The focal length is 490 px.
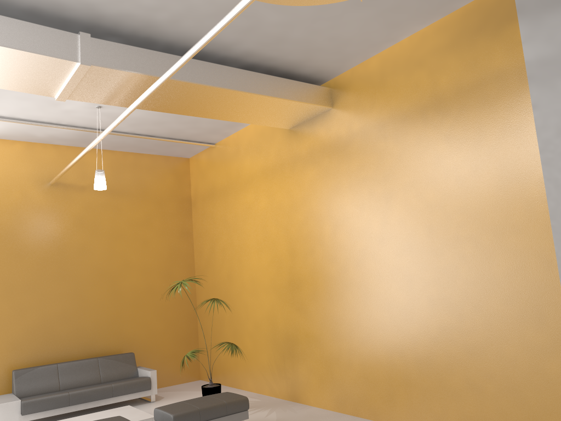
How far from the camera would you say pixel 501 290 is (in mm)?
4731

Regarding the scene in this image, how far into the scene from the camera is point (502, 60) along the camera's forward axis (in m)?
4.78

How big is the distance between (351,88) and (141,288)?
5446 millimetres

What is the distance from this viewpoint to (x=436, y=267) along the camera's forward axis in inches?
209

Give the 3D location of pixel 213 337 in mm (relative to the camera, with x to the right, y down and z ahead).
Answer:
(-1259, 2398, 9187)

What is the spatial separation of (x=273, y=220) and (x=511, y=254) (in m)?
3.89

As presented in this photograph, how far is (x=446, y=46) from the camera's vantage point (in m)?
5.30

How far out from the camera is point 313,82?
6.82 metres

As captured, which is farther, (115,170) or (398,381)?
(115,170)

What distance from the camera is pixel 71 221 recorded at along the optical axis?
8.60 m

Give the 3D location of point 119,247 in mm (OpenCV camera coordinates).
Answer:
(-3001, 688, 9037)

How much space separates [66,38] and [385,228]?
4.02 m

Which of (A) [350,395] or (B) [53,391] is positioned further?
(B) [53,391]

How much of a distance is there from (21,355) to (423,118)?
708 cm

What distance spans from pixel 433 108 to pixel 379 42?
1083 millimetres

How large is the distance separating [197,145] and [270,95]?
360 centimetres

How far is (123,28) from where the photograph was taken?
5062 mm

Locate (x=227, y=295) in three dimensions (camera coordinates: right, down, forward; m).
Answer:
(-0.96, 1.54, 8.83)

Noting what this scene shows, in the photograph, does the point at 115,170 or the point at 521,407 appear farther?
the point at 115,170

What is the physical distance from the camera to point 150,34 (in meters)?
5.23

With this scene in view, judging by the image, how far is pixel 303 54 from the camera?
5.96 metres

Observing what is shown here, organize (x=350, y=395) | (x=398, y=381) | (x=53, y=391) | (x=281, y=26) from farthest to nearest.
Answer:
(x=53, y=391)
(x=350, y=395)
(x=398, y=381)
(x=281, y=26)

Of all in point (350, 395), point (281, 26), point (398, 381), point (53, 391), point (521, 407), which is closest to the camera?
point (521, 407)
